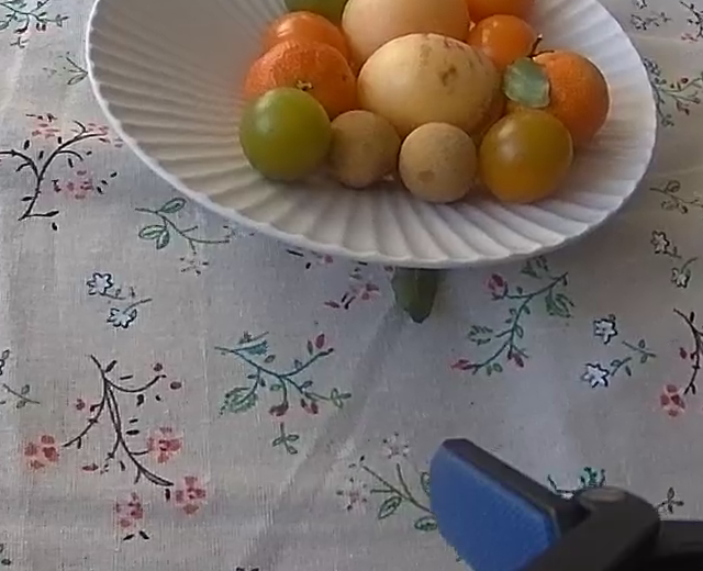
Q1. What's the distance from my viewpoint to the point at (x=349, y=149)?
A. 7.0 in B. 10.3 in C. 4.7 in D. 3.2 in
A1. B. 10.3 in

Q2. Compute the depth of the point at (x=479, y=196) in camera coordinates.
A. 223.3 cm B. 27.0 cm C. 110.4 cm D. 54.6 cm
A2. B. 27.0 cm

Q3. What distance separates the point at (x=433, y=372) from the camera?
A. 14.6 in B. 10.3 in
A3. B. 10.3 in

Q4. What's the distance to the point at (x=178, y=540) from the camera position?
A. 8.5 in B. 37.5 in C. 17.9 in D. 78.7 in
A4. A. 8.5 in

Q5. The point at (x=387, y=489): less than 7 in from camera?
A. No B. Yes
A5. A. No

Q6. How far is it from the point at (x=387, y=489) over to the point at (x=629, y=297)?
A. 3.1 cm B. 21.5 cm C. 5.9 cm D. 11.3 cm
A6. D. 11.3 cm

